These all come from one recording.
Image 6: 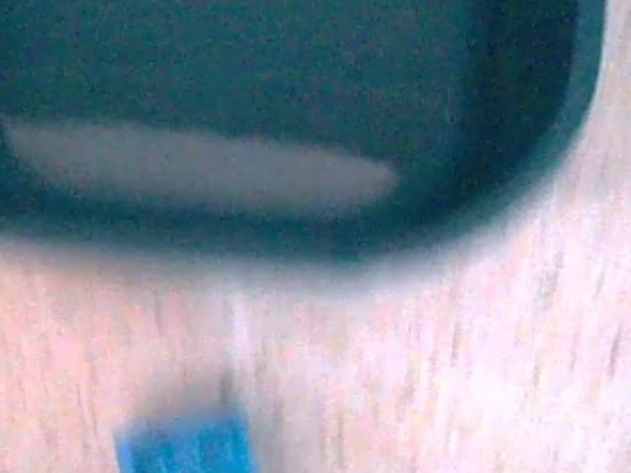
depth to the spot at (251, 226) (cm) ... 23
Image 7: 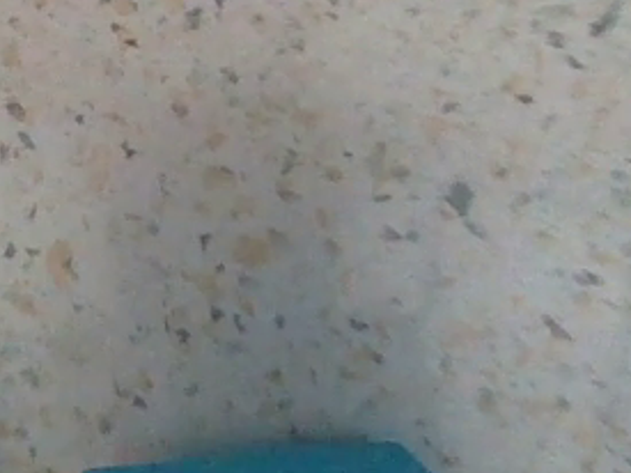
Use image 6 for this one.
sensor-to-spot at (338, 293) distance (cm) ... 24
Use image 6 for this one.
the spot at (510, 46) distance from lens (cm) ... 22
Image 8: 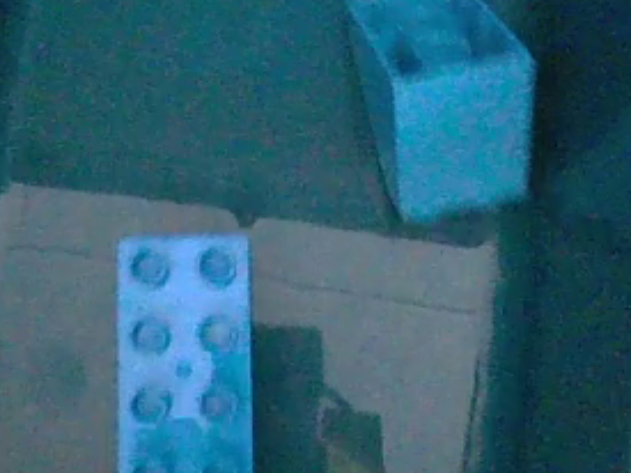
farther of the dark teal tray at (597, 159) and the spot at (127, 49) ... spot at (127, 49)
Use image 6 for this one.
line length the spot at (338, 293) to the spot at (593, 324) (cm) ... 7
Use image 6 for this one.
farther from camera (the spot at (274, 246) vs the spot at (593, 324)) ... spot at (593, 324)
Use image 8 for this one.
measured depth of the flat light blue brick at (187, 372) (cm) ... 21
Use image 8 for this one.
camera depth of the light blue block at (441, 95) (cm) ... 21
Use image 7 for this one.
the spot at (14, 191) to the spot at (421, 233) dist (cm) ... 5
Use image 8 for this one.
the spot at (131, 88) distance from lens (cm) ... 24
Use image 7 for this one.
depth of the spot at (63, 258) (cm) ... 11
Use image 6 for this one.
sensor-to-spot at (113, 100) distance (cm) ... 24
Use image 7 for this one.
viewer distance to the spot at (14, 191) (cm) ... 11
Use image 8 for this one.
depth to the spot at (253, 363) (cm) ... 23
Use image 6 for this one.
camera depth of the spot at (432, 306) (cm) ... 24
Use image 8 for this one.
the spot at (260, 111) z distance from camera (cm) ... 24
